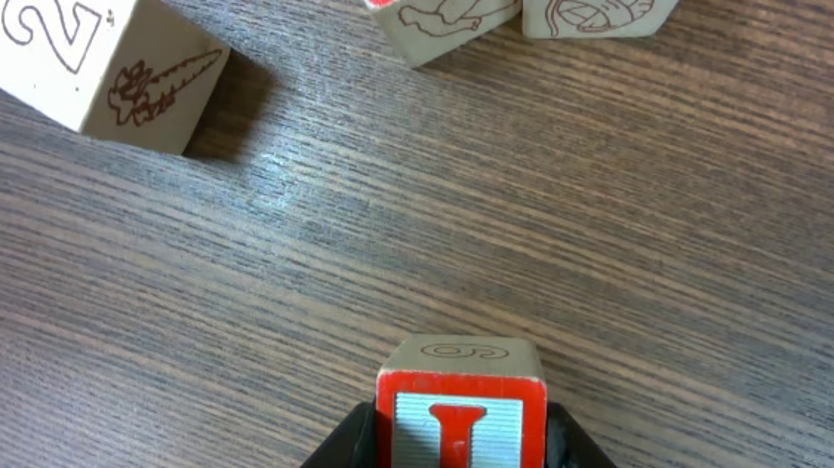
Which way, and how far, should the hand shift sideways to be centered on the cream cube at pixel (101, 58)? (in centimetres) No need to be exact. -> 7 cm to the left
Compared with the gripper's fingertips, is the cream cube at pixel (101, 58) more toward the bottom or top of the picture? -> top
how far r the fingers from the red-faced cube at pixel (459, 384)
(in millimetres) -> ~17 mm
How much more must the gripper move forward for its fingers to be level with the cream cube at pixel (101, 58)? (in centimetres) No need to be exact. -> ~2 cm
